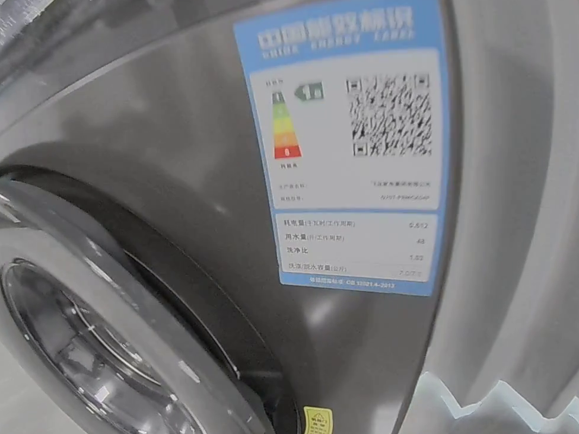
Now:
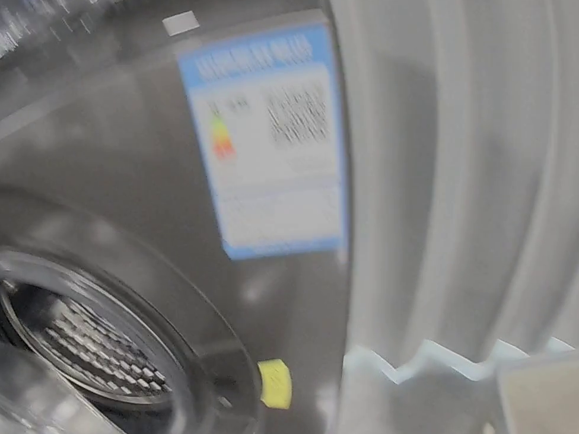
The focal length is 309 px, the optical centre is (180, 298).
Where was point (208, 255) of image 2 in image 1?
[257, 276]
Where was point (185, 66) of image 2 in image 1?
[244, 40]
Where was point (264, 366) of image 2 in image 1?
[307, 409]
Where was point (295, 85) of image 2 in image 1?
[390, 72]
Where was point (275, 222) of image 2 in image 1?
[345, 251]
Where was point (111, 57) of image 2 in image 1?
[160, 27]
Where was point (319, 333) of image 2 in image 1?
[377, 384]
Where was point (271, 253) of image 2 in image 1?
[335, 286]
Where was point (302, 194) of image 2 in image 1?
[384, 221]
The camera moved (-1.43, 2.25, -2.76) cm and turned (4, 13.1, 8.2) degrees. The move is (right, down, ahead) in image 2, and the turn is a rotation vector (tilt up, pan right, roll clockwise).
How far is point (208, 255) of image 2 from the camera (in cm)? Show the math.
In image 1: (257, 276)
Lens distortion: small
With the camera's turn undone = (257, 276) rotated by (-4, -13.1, -8.2) degrees = (183, 293)
Disparity in y = 293 − 255 = 38 px
Pixels from centre = 293 − 298 = -5 px
Depth = (focal length × move down − pixels from centre × move ahead) / disparity = (309 × 2.25 − (-5) × (-2.76)) / 38 = (695.25 − 13.8) / 38 = 681.45 / 38 = 17.9 cm
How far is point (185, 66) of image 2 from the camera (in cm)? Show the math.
In image 1: (244, 40)
Lens distortion: too large to triangulate
Depth ≈ 12.4 cm
